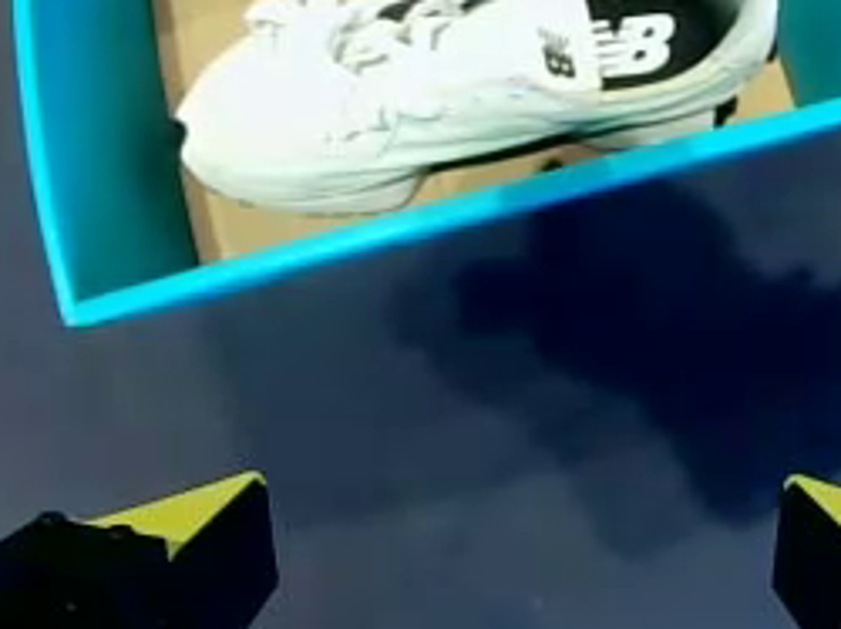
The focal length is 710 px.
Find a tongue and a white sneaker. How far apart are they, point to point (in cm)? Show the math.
Tongue: at (529, 35), depth ≈ 28.2 cm
White sneaker: at (327, 112), depth ≈ 29.2 cm
Difference in the image plane ≈ 9.1 cm
Depth difference = 29.2 - 28.2 = 1.0 cm
Distance = sqrt(difference in the image plane^2 + depth difference^2) = sqrt(9.1^2 + 1.0^2) = 9.2 cm
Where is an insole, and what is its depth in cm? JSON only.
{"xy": [657, 35], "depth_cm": 33.8}
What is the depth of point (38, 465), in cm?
36.7
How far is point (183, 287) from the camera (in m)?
0.237
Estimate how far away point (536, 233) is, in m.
0.385
